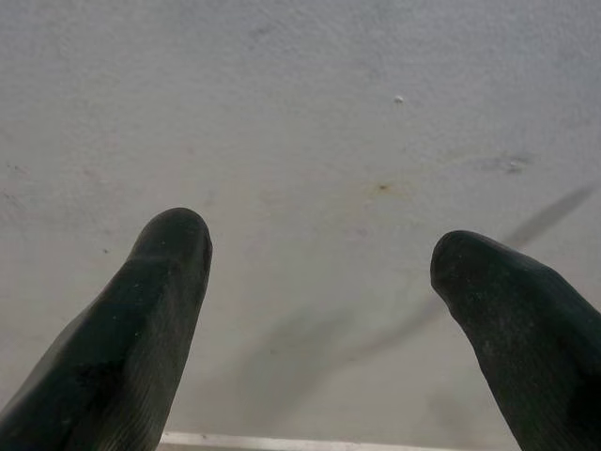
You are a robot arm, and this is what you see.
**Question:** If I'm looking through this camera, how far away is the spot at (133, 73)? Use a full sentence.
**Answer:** The distance between the lens and the spot at (133, 73) is 199 millimeters.

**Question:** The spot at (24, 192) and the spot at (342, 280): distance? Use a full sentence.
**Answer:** Measured in 3D, the distance from the spot at (24, 192) to the spot at (342, 280) is 237 millimeters.

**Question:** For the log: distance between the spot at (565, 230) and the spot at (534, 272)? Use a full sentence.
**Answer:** The actual distance between the spot at (565, 230) and the spot at (534, 272) is close to 238 millimeters.

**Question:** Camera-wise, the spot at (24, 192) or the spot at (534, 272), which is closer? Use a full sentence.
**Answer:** Of the spot at (24, 192) and the spot at (534, 272), the camera is closer to the spot at (534, 272).

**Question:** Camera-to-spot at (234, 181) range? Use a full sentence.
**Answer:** Along the camera's viewing axis, the spot at (234, 181) is 248 millimeters out.

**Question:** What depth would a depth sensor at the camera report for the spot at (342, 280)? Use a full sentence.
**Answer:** The distance from the camera to the spot at (342, 280) is 309 millimeters.

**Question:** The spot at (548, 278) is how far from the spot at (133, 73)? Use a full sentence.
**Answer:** The Euclidean distance from the spot at (133, 73) to the spot at (548, 278) measures 206 millimeters.

